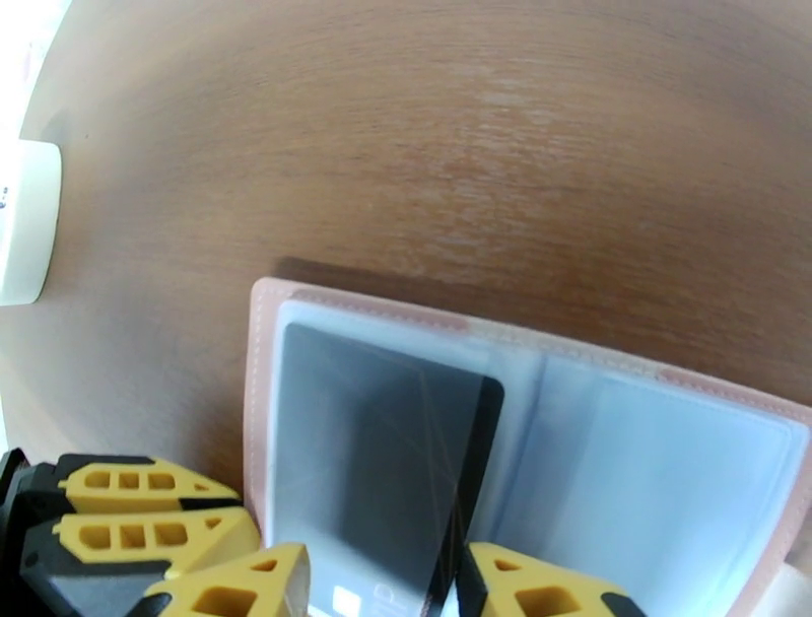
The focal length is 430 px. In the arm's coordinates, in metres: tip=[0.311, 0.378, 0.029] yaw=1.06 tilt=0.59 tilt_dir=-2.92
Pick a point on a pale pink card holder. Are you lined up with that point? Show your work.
Pale pink card holder: at (650, 476)
Where the gripper would land: (422, 532)
Error right in the picture ≈ 0.054 m
Error up in the picture ≈ 0.019 m
Picture right, in the arm's axes = (cos(yaw), sin(yaw)) = (cos(1.06), sin(1.06)) = (0.489, 0.872)
Picture up, in the arm's axes = (-sin(yaw), cos(yaw)) = (-0.872, 0.489)
Move = error right · picture right + error up · picture up = 0.054 · (0.489, 0.872) + 0.019 · (-0.872, 0.489) = (0.010, 0.056) m
New position = tip + move = (0.311, 0.378) + (0.010, 0.056) = (0.321, 0.434) m
Distance to move = √(0.010² + 0.056²) = 0.057 m
Lined up (within 0.02 m)? 0.057 ≥ 0.02, so no
